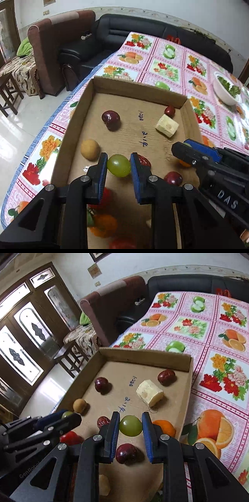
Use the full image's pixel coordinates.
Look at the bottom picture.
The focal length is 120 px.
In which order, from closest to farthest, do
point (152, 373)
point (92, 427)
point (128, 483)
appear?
point (128, 483) < point (92, 427) < point (152, 373)

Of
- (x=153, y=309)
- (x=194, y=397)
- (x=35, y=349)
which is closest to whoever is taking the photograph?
(x=194, y=397)

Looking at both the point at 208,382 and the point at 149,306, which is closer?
the point at 208,382

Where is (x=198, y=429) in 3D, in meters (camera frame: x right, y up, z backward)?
(0.101, -0.070, -0.127)

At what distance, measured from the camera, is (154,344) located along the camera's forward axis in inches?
10.54

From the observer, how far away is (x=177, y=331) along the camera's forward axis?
10.53 inches

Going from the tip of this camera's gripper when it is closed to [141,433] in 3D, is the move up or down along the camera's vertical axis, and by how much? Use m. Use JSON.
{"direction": "down", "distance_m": 0.035}

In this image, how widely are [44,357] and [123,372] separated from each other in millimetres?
2990

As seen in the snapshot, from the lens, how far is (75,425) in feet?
0.443

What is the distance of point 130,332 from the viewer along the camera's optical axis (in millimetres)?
345

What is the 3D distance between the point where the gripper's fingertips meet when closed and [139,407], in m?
0.056

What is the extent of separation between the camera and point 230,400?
125mm

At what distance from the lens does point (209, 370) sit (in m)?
0.172

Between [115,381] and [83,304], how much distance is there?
3.848 feet

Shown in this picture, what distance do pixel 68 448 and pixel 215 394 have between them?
20.0 centimetres

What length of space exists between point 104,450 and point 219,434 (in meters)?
0.150

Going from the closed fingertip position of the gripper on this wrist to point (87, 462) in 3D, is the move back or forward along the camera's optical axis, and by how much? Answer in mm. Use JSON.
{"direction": "back", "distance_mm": 74}

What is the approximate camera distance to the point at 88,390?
0.248 metres

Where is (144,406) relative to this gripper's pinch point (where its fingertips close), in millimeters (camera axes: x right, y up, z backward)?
(24, 0, -51)

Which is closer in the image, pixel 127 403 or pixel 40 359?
pixel 127 403

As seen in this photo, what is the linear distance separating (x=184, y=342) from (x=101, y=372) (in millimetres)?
202

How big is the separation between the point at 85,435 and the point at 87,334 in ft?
5.834

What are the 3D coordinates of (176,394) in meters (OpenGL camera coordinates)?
(0.082, -0.025, -0.171)

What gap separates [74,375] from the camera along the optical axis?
1826mm

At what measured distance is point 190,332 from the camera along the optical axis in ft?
0.809

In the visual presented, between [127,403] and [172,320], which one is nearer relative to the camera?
[127,403]

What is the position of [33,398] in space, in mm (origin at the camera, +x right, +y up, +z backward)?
(-2198, -458, -2187)
